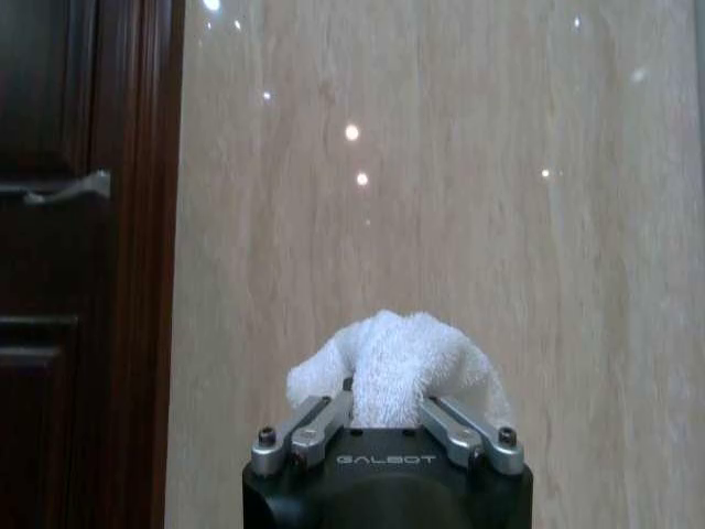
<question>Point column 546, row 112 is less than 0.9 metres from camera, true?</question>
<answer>yes</answer>
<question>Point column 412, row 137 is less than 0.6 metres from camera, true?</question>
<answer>yes</answer>
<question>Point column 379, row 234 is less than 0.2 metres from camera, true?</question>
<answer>no</answer>
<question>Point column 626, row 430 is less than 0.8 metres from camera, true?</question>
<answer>yes</answer>
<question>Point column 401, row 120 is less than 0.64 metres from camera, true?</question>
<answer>yes</answer>
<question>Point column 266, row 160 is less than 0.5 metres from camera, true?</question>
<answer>yes</answer>
